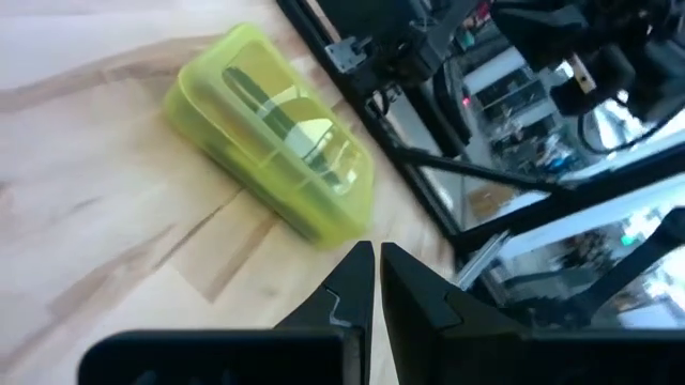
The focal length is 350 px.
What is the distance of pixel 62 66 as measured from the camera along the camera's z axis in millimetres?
230

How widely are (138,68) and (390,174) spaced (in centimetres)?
40.7

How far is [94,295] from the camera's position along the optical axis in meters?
0.188

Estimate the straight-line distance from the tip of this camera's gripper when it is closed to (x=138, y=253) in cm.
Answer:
17.7

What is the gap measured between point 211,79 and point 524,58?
0.957ft

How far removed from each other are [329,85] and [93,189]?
1.346 ft

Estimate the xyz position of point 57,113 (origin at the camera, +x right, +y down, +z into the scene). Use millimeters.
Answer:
(-180, -52, 214)

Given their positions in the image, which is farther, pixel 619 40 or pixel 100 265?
pixel 619 40

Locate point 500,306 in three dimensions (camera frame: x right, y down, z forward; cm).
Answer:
(32.5, 23.1, 72.3)

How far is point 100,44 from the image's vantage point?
0.260 meters

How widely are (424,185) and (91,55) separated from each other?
1.739 ft

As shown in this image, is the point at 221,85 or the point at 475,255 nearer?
the point at 221,85

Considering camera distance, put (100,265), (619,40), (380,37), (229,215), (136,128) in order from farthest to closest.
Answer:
(380,37) → (619,40) → (229,215) → (136,128) → (100,265)

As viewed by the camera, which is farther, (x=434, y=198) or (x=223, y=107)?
(x=434, y=198)

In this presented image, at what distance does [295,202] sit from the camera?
1.065ft

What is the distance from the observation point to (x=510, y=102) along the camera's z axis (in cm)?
347.1

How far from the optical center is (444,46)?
0.535 meters

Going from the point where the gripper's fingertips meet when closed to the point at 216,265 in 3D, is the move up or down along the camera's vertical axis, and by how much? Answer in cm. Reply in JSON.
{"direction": "down", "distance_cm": 3.3}

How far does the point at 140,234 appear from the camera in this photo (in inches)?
8.75

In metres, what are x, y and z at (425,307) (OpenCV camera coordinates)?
(0.015, 0.021, 0.065)

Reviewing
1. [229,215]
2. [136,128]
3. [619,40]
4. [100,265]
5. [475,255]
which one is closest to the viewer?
[100,265]

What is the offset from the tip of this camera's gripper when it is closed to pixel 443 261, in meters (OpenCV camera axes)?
(0.165, 0.097, 0.508)

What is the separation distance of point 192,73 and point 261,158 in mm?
83

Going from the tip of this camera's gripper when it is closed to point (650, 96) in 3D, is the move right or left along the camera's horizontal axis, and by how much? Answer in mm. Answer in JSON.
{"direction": "right", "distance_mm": 291}

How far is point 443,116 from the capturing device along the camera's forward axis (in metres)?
0.890

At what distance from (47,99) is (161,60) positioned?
0.355ft

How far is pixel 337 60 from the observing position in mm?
570
